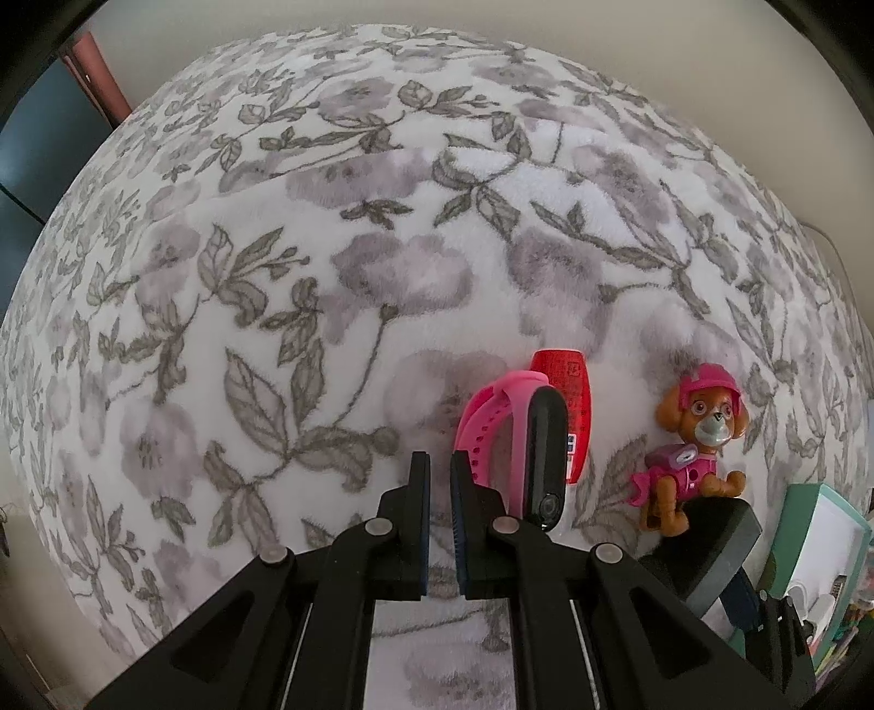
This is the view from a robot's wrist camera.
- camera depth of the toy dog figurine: 0.108 meters
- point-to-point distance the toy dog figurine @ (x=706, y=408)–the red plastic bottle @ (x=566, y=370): 0.069 meters
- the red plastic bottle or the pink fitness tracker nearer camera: The pink fitness tracker
